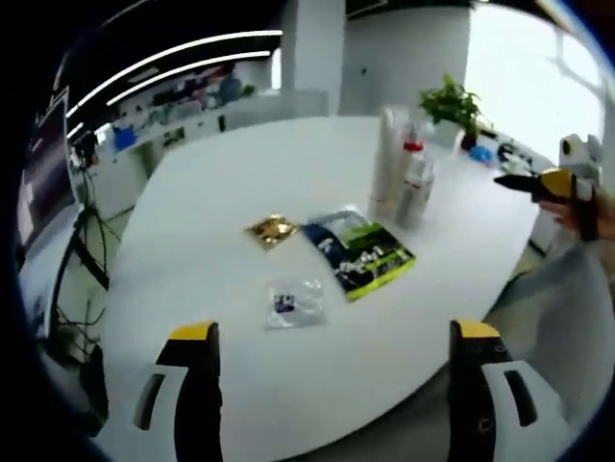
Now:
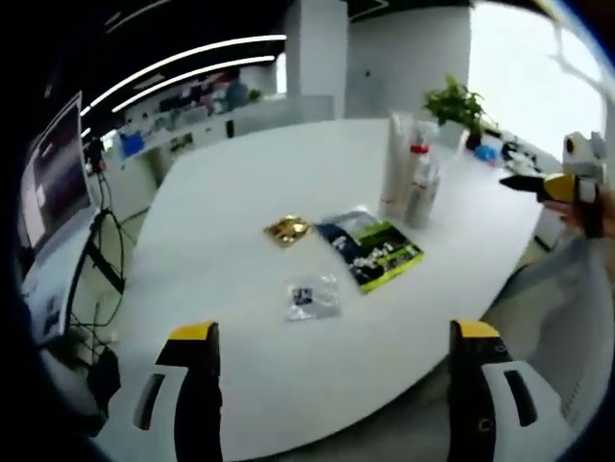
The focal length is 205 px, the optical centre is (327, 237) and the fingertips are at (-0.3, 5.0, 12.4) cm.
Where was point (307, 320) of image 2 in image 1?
[289, 328]
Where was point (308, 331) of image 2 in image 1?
[292, 339]
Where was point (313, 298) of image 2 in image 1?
[295, 305]
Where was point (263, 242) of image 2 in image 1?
[246, 242]
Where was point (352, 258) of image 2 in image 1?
[338, 262]
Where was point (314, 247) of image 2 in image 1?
[299, 249]
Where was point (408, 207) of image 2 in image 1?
[400, 206]
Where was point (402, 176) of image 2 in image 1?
[393, 173]
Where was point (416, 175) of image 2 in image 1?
[409, 174]
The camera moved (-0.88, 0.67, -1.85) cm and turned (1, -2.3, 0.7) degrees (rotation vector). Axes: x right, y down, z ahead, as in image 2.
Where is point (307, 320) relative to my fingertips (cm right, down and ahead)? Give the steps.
In image 1: (289, 328)
Lens distortion: too large to triangulate
Estimated depth ≈ 21.8 cm
Right of the camera ≈ -2.2 cm
Down from the camera ≈ 9.4 cm
From the fingertips = (right, down, depth) - fingertips = (-2.2, 9.4, 21.8) - (-0.3, 5.0, 12.4) = (-1.9, 4.4, 9.4) cm
Between the fingers? no
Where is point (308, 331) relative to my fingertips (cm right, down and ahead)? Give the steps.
In image 1: (292, 339)
Lens distortion: too large to triangulate
Estimated depth ≈ 20.8 cm
Right of the camera ≈ -2.0 cm
Down from the camera ≈ 10.4 cm
From the fingertips = (right, down, depth) - fingertips = (-2.0, 10.4, 20.8) - (-0.3, 5.0, 12.4) = (-1.7, 5.4, 8.4) cm
Between the fingers? no
